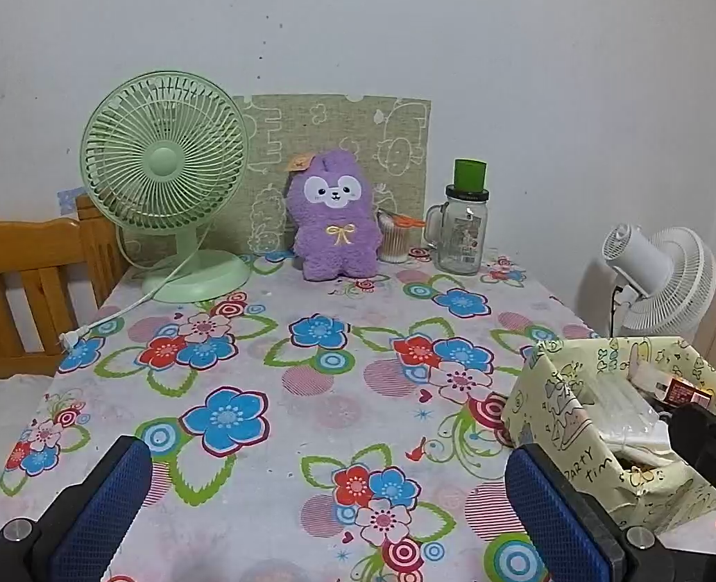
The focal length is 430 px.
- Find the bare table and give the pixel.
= Not in view
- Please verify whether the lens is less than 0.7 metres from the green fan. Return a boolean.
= True
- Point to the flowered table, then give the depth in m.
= x=321, y=388, 0.425 metres
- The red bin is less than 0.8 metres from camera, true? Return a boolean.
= Not in the image
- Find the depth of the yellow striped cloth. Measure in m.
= Yellow striped cloth not found
